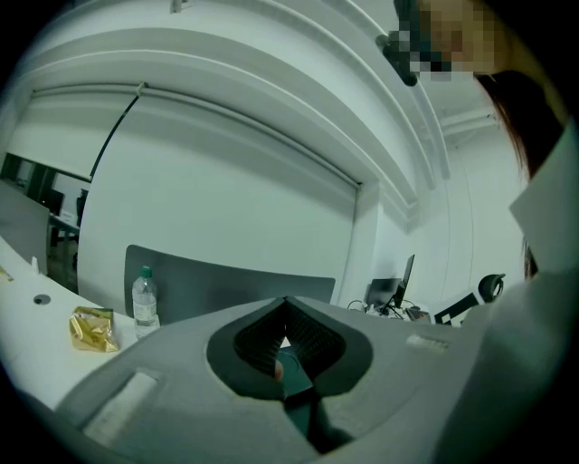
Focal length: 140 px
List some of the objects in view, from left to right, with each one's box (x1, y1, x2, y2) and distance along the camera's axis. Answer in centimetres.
- gray desk divider: [124, 245, 335, 324], 33.9 cm
- black computer monitor: [365, 278, 401, 306], 91.3 cm
- black computer monitor: [393, 255, 414, 308], 75.4 cm

